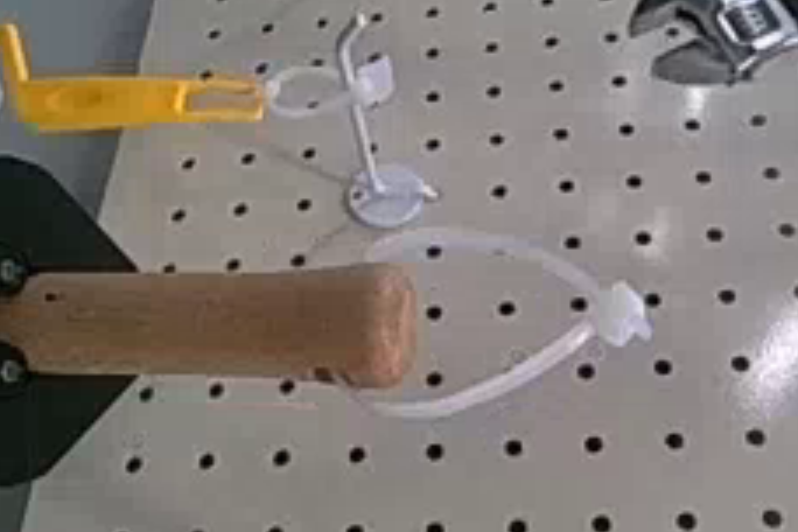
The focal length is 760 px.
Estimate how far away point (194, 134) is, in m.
0.364
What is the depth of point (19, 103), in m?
0.277
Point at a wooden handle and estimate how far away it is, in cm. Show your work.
Location: (306, 327)
Edge pixels: (143, 274), (143, 372)
Apparent size = 372 - 274 = 98 px
Real size ≈ 1.4 cm
Depth = focal length · real size / apparent size = 760 · 1.4 / 98 = 10.9 cm
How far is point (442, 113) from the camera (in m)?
0.353
